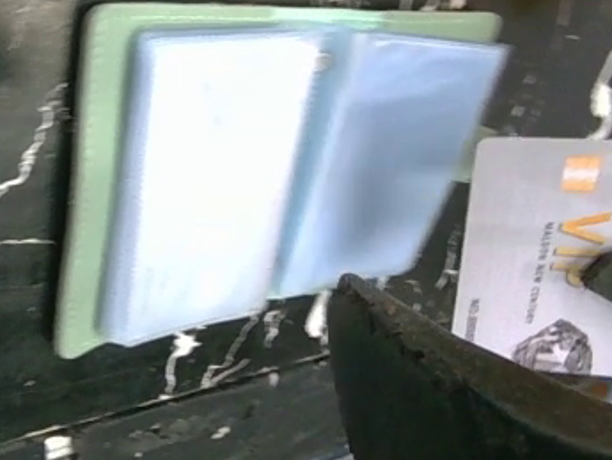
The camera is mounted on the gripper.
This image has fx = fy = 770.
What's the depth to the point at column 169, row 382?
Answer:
In camera coordinates, the point at column 169, row 382 has a depth of 0.269 m.
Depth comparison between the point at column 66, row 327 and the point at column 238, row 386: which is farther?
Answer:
Between the point at column 238, row 386 and the point at column 66, row 327, the one that lies farther from the camera is the point at column 238, row 386.
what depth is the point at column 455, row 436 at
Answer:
The depth at the point at column 455, row 436 is 0.093 m.
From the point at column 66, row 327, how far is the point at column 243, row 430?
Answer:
Going straight from the point at column 66, row 327 to the point at column 243, row 430 covers 0.123 m.
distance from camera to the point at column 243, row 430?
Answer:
The picture puts the point at column 243, row 430 at a depth of 0.316 m.
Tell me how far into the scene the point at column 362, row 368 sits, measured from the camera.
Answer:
Seen from the camera, the point at column 362, row 368 lies at a depth of 0.129 m.
